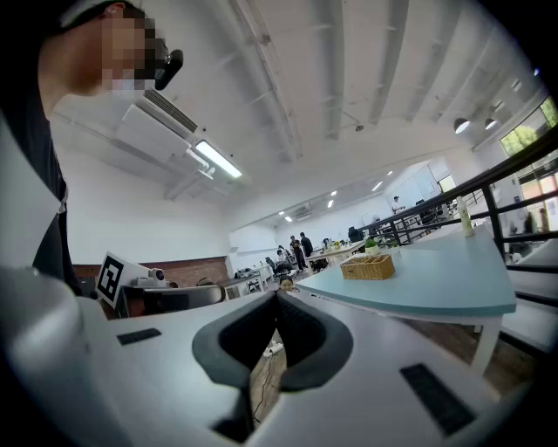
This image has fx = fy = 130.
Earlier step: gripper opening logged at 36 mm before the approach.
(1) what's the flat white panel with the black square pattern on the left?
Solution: A fiducial marker
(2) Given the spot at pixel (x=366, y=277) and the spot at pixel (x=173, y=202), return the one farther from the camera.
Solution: Between the spot at pixel (x=366, y=277) and the spot at pixel (x=173, y=202), the greater distance from the camera belongs to the spot at pixel (x=173, y=202).
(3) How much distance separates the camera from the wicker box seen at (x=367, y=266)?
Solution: The image puts the wicker box seen at (x=367, y=266) at a depth of 1.9 feet.
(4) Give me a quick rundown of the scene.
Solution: It's a fisheye view of a bright, open indoor workspace with a white ceiling, seen past a dark gripper. A light blue table with a woven basket is on the right, next to a black railing. A person stands close by on the left, and a few more people are in the background.
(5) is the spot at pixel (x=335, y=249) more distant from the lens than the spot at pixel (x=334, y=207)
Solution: No
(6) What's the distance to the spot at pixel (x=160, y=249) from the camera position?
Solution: The image puts the spot at pixel (x=160, y=249) at a depth of 6.2 feet.
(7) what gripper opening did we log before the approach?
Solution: 36 mm
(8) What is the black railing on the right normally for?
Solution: It keeps people from falling off an edge and gives them something to hold.
